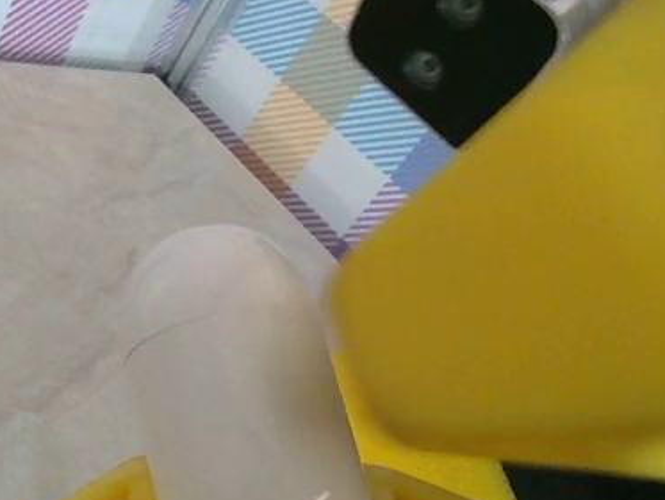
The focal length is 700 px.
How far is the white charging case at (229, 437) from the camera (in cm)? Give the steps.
Real size ≈ 1.9 cm
Edges: (148, 460), (343, 407)
Apparent size = √((343 - 148)² + (460 - 407)²) = 202 px
Depth = focal length × real size / apparent size = 700 × 1.9 / 202 = 6.6 cm
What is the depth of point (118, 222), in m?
0.550
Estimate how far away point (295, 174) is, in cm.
81.7
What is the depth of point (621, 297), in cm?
4.3
